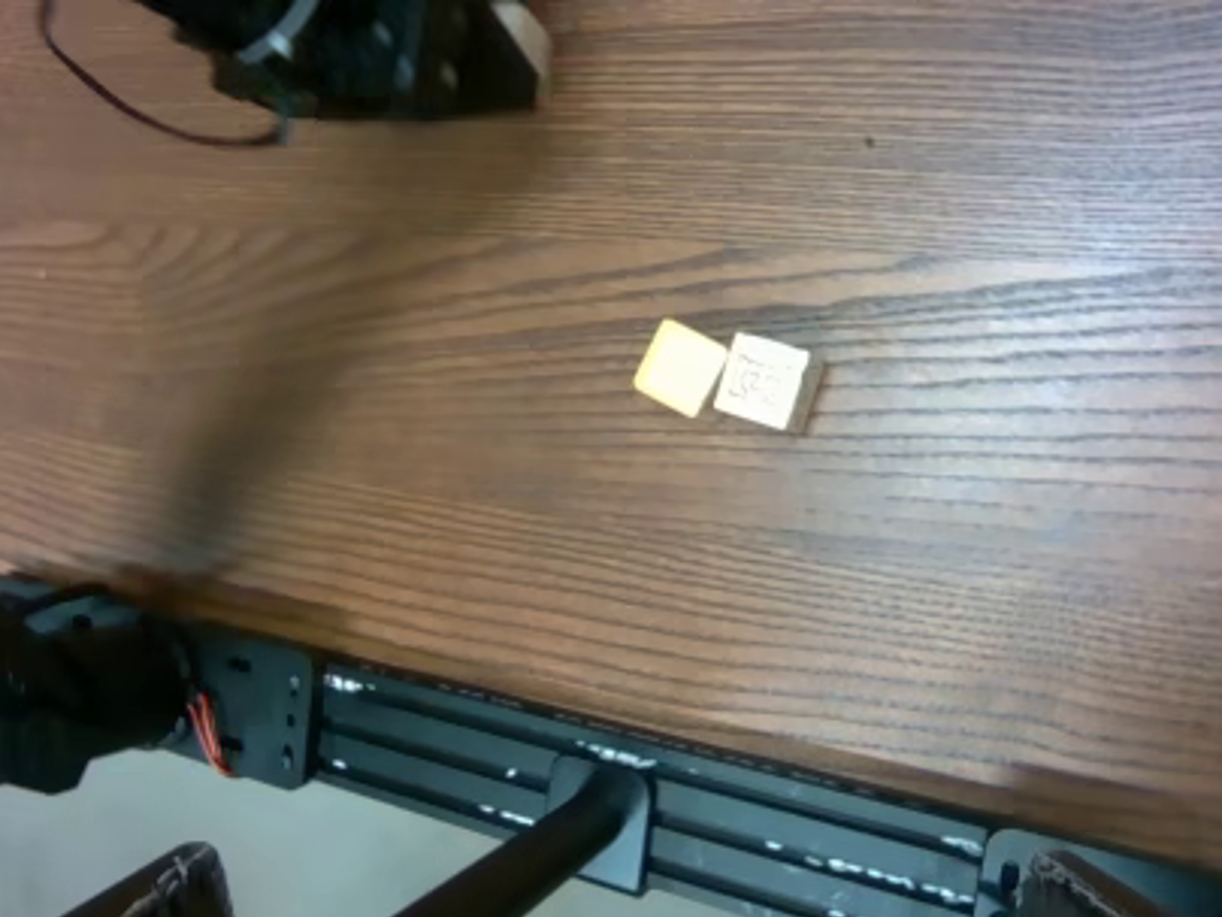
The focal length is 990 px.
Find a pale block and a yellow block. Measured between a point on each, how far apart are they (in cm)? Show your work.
Pale block: at (769, 379), depth ~ 36.7 cm
Yellow block: at (682, 361), depth ~ 38.1 cm
Difference across the image ~ 3.3 cm
Depth difference = 38.1 - 36.7 = 1.4 cm
Distance = sqrt(difference across the image**2 + depth difference**2) = sqrt(3.3**2 + 1.4**2) = 3.6 cm
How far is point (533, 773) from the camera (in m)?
0.430
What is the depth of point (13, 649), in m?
0.385
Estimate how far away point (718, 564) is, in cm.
41.0
